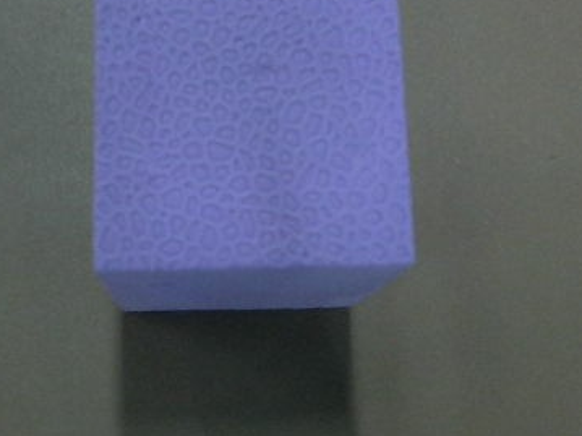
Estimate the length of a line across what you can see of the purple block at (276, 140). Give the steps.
Physical size ≈ 6.0 cm
Opposite edges: (94, 143), (407, 139)
Apparent size = √((407 − 94)² + (143 − 139)²) = 313 px
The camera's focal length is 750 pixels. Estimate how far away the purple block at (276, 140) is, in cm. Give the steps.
Distance from the camera = focal length × physical size / apparent size = 750 × 6.0 / 313 = 14.4 cm
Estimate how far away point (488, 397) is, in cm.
19.5
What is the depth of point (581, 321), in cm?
19.8
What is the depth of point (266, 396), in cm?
19.5
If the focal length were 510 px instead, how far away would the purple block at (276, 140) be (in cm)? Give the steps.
Distance from the camera = focal length × physical size / apparent size = 510 × 6.0 / 313 = 9.8 cm
